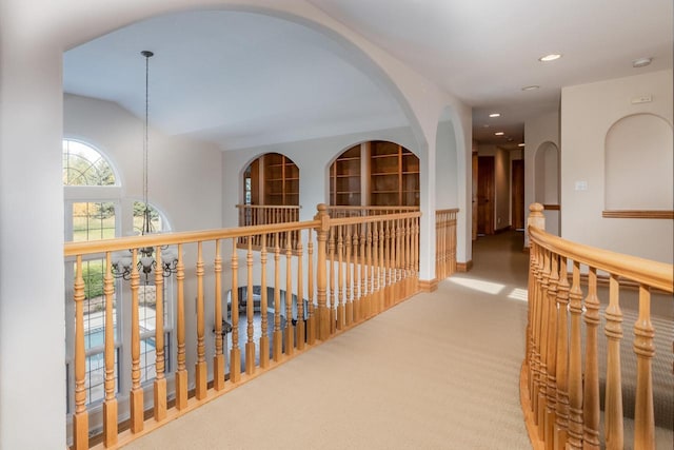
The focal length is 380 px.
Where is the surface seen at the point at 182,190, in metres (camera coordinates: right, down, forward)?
(-3.20, -0.72, 7.98)

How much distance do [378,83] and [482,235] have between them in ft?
23.7

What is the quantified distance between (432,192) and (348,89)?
1944mm

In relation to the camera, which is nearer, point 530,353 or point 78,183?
point 530,353

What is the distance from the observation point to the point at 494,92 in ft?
15.4

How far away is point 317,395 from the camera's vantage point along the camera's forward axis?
2039 mm

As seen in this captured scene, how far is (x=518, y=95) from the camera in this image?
16.0ft

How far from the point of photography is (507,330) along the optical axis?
2.97 m

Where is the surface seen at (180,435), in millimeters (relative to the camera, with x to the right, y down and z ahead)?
(-692, 932, 1699)

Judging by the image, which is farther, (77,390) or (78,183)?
(78,183)

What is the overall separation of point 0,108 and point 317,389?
1.83m

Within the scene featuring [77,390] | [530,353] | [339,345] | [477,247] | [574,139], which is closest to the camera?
[77,390]

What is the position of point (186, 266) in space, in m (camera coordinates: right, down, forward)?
(-2.96, 0.81, 7.57)

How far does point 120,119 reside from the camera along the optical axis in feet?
22.6

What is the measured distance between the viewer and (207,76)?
497 centimetres

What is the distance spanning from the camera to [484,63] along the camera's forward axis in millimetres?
3674

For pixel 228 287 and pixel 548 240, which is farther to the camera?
pixel 228 287

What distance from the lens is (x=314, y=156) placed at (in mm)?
7504

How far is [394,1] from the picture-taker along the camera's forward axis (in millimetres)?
2533

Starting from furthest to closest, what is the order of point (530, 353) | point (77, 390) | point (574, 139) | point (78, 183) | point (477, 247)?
1. point (477, 247)
2. point (78, 183)
3. point (574, 139)
4. point (530, 353)
5. point (77, 390)

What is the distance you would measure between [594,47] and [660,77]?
50.0 inches

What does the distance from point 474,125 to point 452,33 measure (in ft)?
14.1

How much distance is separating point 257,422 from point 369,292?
5.61 feet
